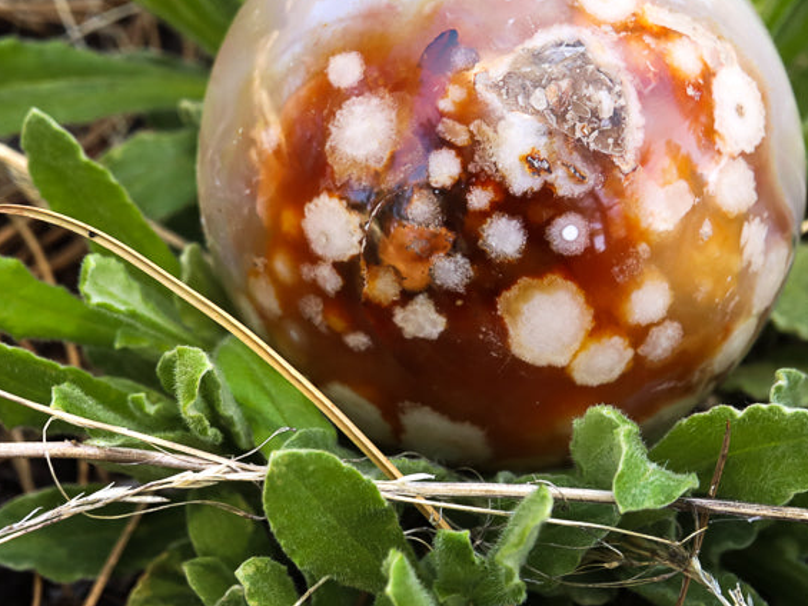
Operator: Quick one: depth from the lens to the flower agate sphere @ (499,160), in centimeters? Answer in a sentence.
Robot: Measured from the camera, the flower agate sphere @ (499,160) is 19.7 cm away.
